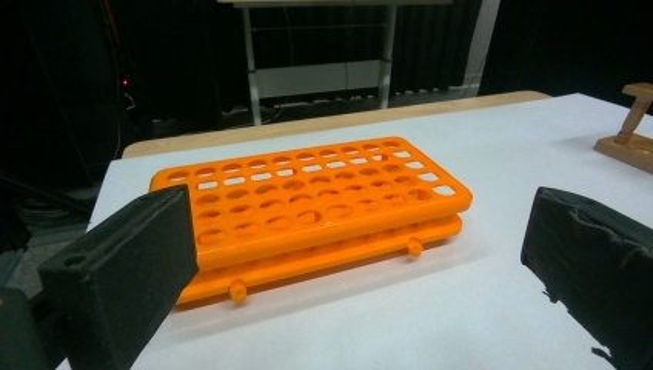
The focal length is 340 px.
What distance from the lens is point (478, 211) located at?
12.76 inches

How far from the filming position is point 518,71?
135.1 centimetres

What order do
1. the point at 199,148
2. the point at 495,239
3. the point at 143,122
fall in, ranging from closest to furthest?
the point at 495,239
the point at 199,148
the point at 143,122

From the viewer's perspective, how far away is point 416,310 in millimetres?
228

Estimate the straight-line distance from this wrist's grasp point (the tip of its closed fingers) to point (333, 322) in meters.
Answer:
0.14

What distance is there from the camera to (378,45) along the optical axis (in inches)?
88.15

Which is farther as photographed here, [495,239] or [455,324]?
[495,239]

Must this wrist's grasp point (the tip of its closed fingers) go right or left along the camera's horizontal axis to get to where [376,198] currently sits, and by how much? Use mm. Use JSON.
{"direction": "right", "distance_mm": 29}

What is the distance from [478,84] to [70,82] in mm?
2662

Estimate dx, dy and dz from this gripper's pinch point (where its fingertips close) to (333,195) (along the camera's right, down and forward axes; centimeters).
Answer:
(-0.4, 0.0, 15.2)

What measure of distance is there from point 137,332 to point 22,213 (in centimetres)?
171.6

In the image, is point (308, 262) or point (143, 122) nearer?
point (308, 262)

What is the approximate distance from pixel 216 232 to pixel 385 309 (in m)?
0.13

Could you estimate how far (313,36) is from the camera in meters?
2.00

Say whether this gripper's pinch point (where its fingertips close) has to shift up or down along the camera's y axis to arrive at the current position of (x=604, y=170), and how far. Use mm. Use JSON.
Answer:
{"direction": "up", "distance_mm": 26}

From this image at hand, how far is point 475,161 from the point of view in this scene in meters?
0.41

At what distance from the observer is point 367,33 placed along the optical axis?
84.86 inches

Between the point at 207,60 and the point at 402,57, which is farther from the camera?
the point at 402,57

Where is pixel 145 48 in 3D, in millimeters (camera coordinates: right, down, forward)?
(-918, -694, 1683)

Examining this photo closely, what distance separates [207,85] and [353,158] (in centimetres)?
149.0

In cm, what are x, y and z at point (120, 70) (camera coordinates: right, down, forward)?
(-108.4, -60.7, 174.7)

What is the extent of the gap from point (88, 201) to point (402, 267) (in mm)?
1402

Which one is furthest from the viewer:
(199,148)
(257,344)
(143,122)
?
(143,122)

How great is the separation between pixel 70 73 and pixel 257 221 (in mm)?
1290

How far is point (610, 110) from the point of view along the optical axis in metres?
0.57

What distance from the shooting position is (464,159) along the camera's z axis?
16.35 inches

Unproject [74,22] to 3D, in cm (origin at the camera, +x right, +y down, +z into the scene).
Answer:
(-83.0, -53.7, 109.2)
